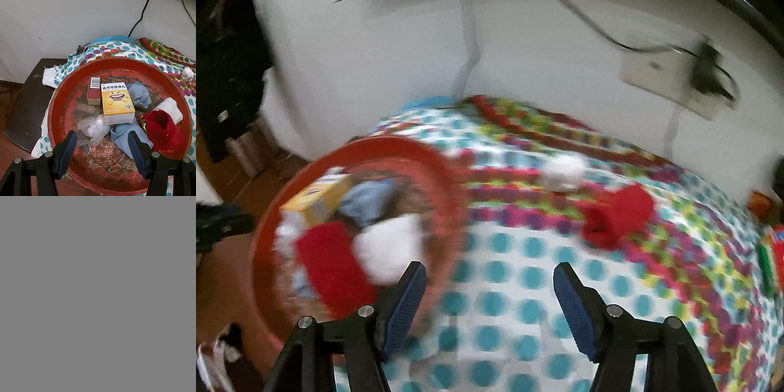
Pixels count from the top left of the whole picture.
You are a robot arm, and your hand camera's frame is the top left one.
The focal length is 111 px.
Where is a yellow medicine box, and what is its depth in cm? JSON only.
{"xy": [117, 102], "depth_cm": 18.8}
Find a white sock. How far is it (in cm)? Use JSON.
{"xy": [171, 110], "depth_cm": 20.8}
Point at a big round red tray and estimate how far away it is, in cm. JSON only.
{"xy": [60, 108], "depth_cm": 24.5}
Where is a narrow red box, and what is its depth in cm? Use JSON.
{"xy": [94, 91], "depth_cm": 24.4}
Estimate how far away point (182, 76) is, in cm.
30.5
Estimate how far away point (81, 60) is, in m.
0.352
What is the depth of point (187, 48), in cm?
33.4
